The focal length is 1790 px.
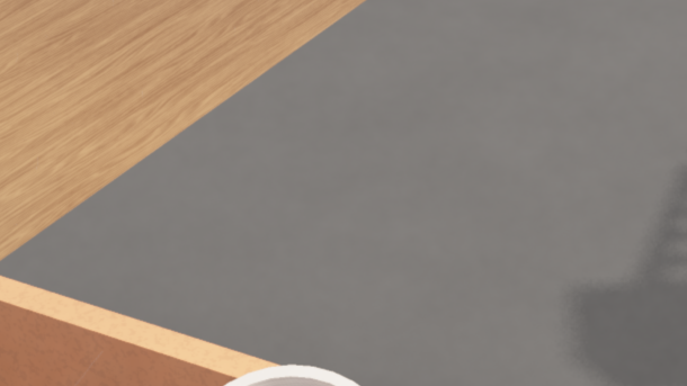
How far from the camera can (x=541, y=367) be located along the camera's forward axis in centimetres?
70.8

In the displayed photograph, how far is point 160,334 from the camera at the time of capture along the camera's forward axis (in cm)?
60.2

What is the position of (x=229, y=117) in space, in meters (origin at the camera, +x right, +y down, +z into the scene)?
(-0.057, -0.038, 0.896)

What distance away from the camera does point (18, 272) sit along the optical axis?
776 millimetres

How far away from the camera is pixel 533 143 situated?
865 millimetres

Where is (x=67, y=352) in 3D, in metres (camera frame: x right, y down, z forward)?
(-0.095, 0.055, 0.617)

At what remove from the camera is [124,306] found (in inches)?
29.58

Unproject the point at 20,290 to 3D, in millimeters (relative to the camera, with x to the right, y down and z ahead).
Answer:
(-113, 34, 627)

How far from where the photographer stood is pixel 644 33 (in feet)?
3.18

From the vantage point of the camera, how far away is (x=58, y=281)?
769 mm

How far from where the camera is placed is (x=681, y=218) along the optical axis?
802 mm

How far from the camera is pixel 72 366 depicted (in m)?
0.62
